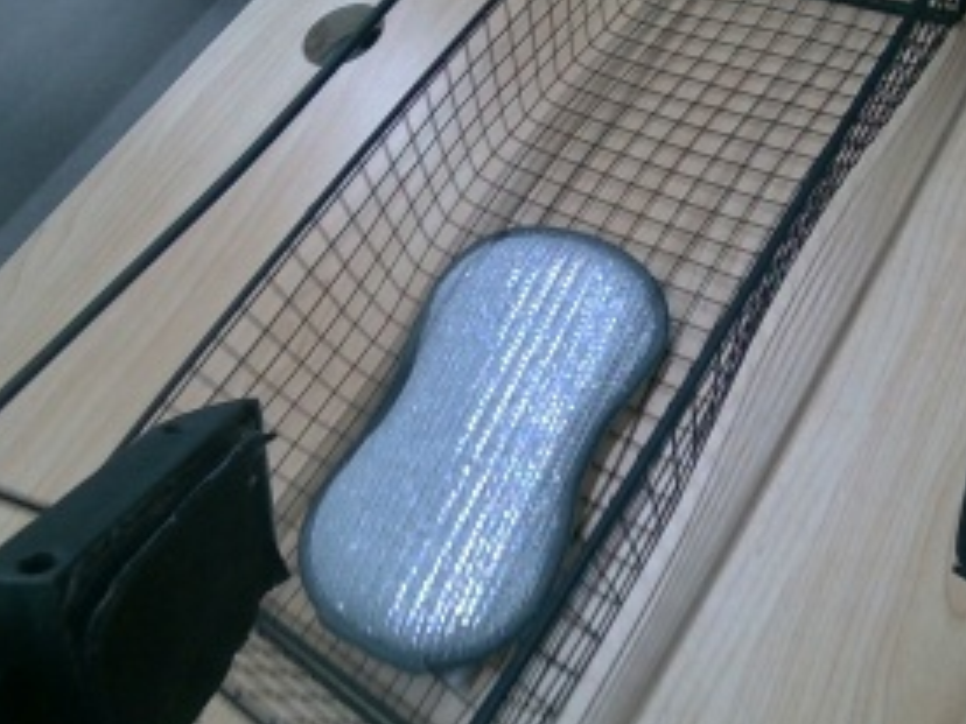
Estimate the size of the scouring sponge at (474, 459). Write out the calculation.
True size ≈ 17.0 cm
Opposite edges: (376, 656), (586, 236)
Size in pixels = √((586 − 376)² + (656 − 236)²) = 470 px
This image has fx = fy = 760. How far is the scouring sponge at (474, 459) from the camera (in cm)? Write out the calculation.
Depth = focal length × true size ÷ size in pixels = 760 × 17.0 ÷ 470 = 27.5 cm
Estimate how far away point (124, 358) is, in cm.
35.9
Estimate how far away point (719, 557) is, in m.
0.25
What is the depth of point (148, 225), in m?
0.40
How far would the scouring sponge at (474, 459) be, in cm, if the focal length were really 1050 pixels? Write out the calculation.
Depth = focal length × true size ÷ size in pixels = 1050 × 17.0 ÷ 470 = 38.0 cm
